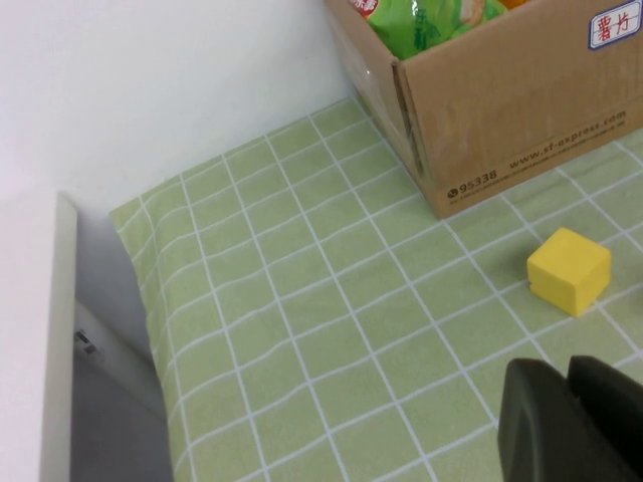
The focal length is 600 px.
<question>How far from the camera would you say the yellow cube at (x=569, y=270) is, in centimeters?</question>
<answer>~38 cm</answer>
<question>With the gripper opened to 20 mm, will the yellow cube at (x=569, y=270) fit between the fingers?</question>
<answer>nope</answer>
